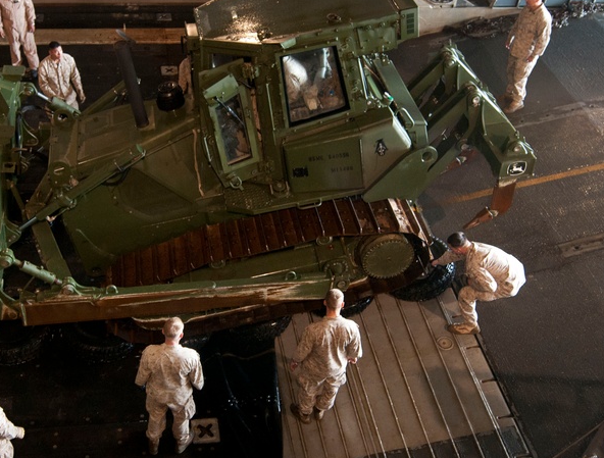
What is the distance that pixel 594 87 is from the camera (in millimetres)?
11730

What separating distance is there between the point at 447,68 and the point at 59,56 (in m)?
4.90

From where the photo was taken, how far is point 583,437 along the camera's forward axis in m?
6.41

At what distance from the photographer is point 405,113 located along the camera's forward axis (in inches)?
316

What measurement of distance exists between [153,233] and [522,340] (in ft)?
13.1

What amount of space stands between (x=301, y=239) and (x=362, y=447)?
2.03m

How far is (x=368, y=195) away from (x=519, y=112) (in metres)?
4.35

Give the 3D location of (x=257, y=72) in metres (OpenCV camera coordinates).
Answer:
(-0.42, -1.45, 7.22)

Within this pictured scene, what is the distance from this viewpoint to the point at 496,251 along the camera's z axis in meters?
7.74

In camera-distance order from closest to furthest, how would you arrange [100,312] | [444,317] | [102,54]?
[100,312] → [444,317] → [102,54]

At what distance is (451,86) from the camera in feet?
29.0

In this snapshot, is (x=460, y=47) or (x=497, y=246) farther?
(x=460, y=47)

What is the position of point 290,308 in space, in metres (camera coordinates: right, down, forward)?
(-0.12, 0.81, 7.91)

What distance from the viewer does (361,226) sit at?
25.2 ft

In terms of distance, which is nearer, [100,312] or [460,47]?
[100,312]

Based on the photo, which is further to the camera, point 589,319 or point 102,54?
point 102,54

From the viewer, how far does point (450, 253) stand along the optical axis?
800 cm

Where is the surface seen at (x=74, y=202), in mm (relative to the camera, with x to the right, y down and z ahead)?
(-2239, -262, 7488)

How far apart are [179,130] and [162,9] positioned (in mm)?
7052

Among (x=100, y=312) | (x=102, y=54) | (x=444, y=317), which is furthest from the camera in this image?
(x=102, y=54)

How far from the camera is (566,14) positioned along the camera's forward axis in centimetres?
1313

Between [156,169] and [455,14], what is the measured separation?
23.1 feet

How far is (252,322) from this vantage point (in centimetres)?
786
